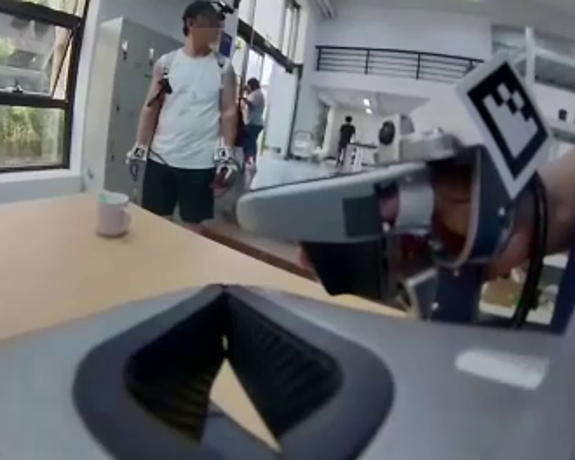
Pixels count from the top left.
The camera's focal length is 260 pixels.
Distance, the mug at (110,216) to the spot at (13,16)? [millimetres]
Not visible? Then just say 'skip'.
Close to 2380 millimetres.
For this image, determine the depth of the spot at (60,11). [millimetres]
It's about 1157 millimetres away.
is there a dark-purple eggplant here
No.
Range to the spot at (218,398)? [millimetres]
Looks like 310 millimetres.
